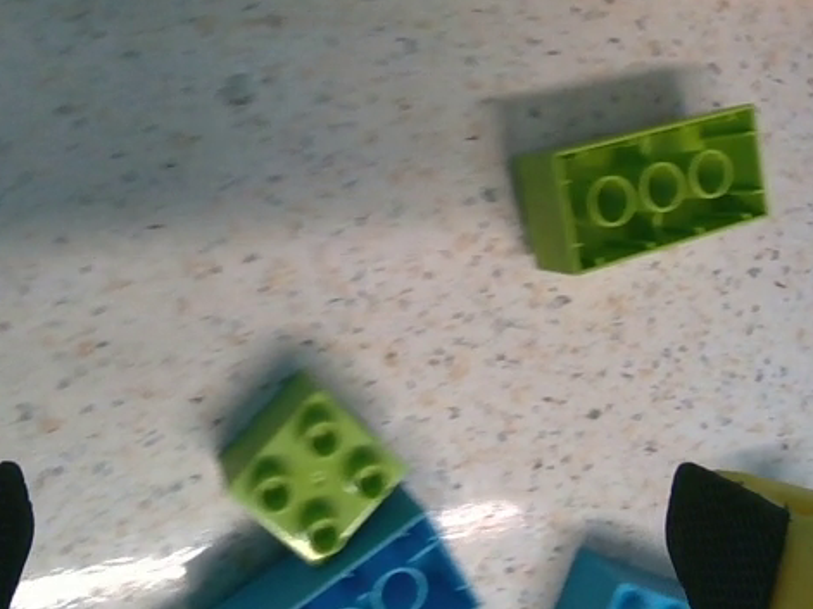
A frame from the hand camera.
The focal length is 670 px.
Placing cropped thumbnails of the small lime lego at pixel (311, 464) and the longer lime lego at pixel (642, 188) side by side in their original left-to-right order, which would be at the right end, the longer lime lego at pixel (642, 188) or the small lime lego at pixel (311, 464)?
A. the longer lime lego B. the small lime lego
A.
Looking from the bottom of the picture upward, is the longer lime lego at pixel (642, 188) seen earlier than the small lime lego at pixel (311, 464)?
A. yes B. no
B.
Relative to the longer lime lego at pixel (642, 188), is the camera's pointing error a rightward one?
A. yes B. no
B.
